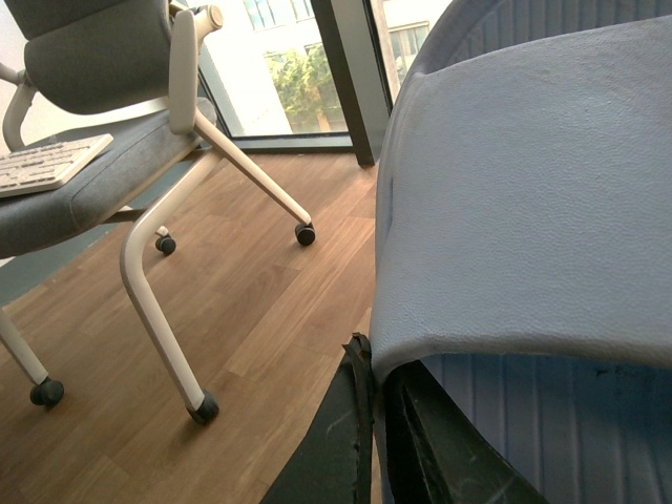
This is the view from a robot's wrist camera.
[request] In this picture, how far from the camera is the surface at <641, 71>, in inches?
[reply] 3.1 inches.
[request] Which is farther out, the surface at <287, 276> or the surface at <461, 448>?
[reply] The surface at <287, 276>.
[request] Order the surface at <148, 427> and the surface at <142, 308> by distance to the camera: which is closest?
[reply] The surface at <142, 308>.
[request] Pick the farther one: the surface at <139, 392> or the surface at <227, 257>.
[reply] The surface at <227, 257>.
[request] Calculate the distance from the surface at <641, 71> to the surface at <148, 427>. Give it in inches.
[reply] 36.8 inches.
